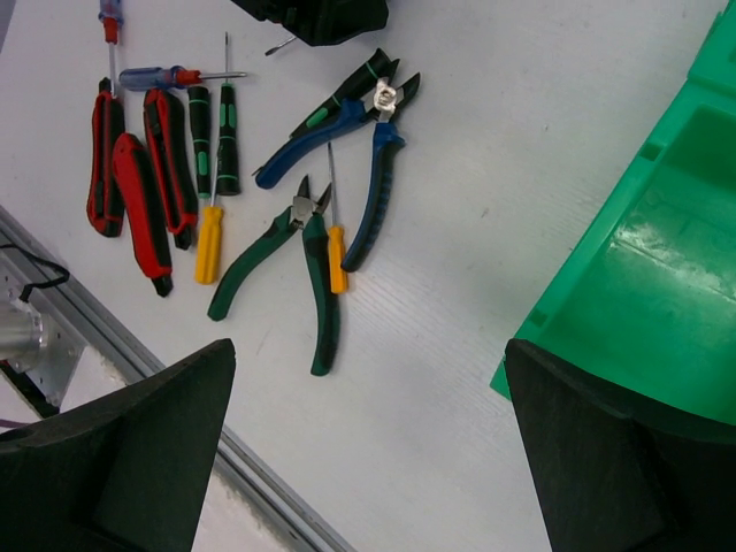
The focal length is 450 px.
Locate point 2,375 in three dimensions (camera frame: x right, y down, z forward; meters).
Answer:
(-0.446, 0.116, 0.538)

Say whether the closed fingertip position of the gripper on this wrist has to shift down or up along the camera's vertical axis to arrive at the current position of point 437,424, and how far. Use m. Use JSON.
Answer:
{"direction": "down", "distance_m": 0.078}

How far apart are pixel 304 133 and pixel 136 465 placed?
0.295 meters

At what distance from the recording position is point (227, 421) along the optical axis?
15.56 inches

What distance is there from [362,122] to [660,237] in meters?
0.209

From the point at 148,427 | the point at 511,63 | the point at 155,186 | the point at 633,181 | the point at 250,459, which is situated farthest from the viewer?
the point at 155,186

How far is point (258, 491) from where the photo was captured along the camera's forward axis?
1.247 feet

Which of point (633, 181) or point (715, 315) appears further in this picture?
point (715, 315)

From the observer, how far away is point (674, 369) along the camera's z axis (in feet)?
0.832

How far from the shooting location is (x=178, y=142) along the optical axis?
411 mm

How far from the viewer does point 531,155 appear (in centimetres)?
29.0

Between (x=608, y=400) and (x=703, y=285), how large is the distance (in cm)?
21.0

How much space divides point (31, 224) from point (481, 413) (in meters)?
0.542

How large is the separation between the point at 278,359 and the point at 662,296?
275mm

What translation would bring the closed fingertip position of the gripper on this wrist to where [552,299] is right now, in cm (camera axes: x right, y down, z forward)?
(8.6, -1.4, 6.4)

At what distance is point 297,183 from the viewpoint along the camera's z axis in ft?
1.198

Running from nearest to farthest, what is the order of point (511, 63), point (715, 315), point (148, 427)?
point (148, 427) → point (715, 315) → point (511, 63)

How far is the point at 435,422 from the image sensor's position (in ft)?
1.034

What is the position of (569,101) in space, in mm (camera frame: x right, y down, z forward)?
(123, -111, 281)

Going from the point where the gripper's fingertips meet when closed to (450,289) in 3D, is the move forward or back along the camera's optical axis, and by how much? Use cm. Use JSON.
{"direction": "forward", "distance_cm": 16.3}

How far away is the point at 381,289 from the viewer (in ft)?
1.094

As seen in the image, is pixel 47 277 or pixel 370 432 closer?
pixel 370 432

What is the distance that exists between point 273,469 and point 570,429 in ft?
1.069

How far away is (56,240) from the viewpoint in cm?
50.1

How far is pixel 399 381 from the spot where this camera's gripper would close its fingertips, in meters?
0.186

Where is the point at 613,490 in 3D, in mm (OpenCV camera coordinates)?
(44, 39, 83)

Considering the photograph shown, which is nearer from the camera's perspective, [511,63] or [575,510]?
[575,510]
